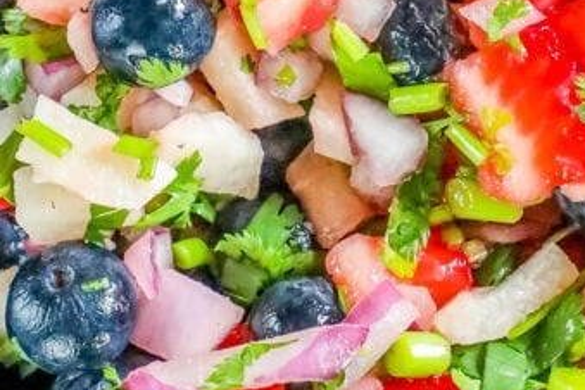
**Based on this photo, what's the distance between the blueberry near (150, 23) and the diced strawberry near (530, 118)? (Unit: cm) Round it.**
approximately 5 centimetres

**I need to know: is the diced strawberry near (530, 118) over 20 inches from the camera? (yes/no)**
no

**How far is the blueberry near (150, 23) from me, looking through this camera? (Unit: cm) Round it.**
approximately 30 centimetres

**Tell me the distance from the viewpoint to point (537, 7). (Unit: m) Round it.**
approximately 0.31 metres

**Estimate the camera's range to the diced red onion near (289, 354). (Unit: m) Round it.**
approximately 0.30 metres

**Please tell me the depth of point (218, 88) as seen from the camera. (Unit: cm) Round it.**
approximately 31 centimetres

